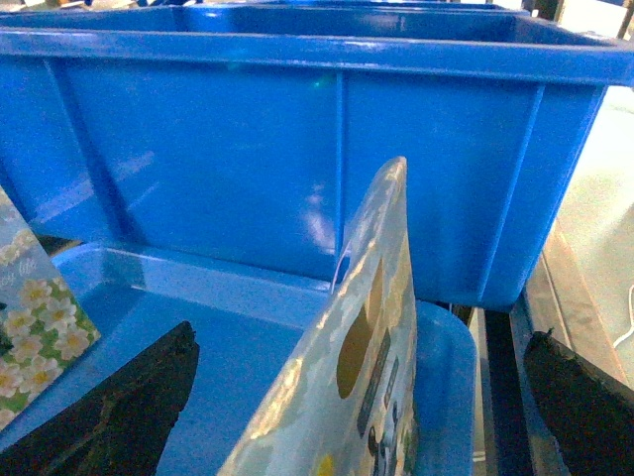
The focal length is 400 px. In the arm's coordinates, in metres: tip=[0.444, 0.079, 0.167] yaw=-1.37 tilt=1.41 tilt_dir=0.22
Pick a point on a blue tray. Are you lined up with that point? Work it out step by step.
Blue tray: pixel (199, 317)
Where the gripper would land if lowered straight down: (361, 337)
Gap right in the picture ~ -0.118 m
Gap up in the picture ~ 0.128 m
Picture right, in the arm's axes = (cos(yaw), sin(yaw)) = (cos(-1.37), sin(-1.37)) = (0.199, -0.980)
Picture up, in the arm's axes = (-sin(yaw), cos(yaw)) = (0.980, 0.199)
Move = gap right * picture right + gap up * picture up = -0.118 * (0.199, -0.980) + 0.128 * (0.980, 0.199) = (0.102, 0.141) m
Target = tip + move = (0.444, 0.079) + (0.102, 0.141) = (0.546, 0.220) m
Distance to move = sqrt(0.102**2 + 0.141**2) = 0.174 m
Lined up (within 0.02 m)? 0.174 >= 0.02, so no
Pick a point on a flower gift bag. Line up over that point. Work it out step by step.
Flower gift bag: pixel (362, 368)
Where the gripper would land if lowered straight down: (361, 337)
Gap right in the picture ~ -0.001 m
Gap up in the picture ~ -0.003 m
Picture right, in the arm's axes = (cos(yaw), sin(yaw)) = (cos(-1.37), sin(-1.37)) = (0.199, -0.980)
Picture up, in the arm's axes = (-sin(yaw), cos(yaw)) = (0.980, 0.199)
Move = gap right * picture right + gap up * picture up = -0.001 * (0.199, -0.980) + (-0.003) * (0.980, 0.199) = (-0.003, 0.000) m
Target = tip + move = (0.444, 0.079) + (-0.003, 0.000) = (0.441, 0.079) m
Distance to move = sqrt((-0.003)**2 + 0.000**2) = 0.003 m
Lined up before moving (within 0.02 m)? 0.003 < 0.02, so yes
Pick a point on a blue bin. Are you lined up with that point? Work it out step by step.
Blue bin: pixel (298, 149)
Where the gripper would land if lowered straight down: (361, 337)
Gap right in the picture ~ -0.031 m
Gap up in the picture ~ 0.158 m
Picture right, in the arm's axes = (cos(yaw), sin(yaw)) = (cos(-1.37), sin(-1.37)) = (0.199, -0.980)
Picture up, in the arm's axes = (-sin(yaw), cos(yaw)) = (0.980, 0.199)
Move = gap right * picture right + gap up * picture up = -0.031 * (0.199, -0.980) + 0.158 * (0.980, 0.199) = (0.149, 0.062) m
Target = tip + move = (0.444, 0.079) + (0.149, 0.062) = (0.593, 0.141) m
Distance to move = sqrt(0.149**2 + 0.062**2) = 0.161 m
Lined up (within 0.02 m)? 0.161 >= 0.02, so no
